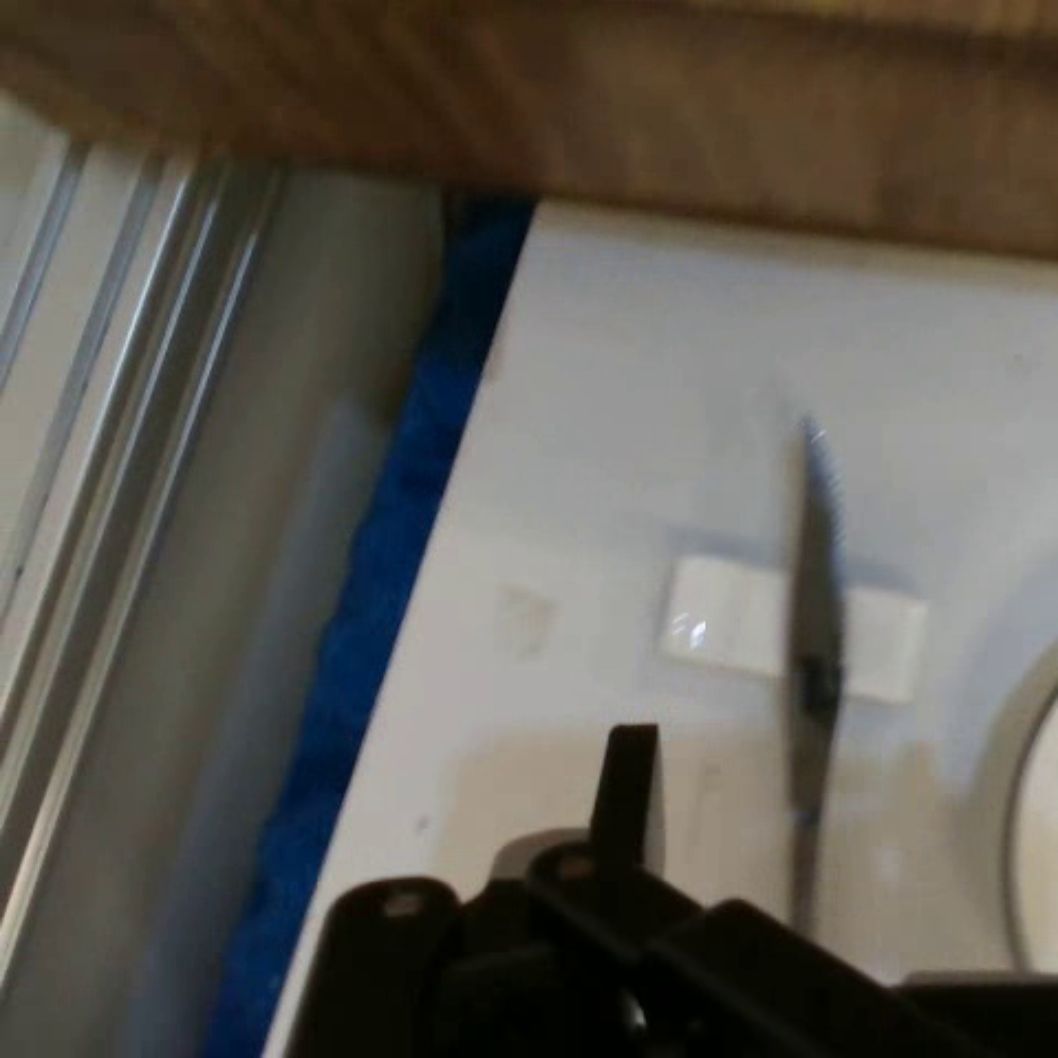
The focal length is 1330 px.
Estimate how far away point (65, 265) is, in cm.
46.8
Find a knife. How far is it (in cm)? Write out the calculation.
Location: (816, 618)
Endpoints: (788, 676), (843, 679)
Size in pixels = √((843 − 788)² + (679 − 676)²) = 55 px
Actual size ≈ 1.6 cm
Depth = focal length × actual size ÷ size in pixels = 1330 × 1.6 ÷ 55 = 38.7 cm
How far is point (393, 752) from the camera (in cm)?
41.7
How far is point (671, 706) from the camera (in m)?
0.40
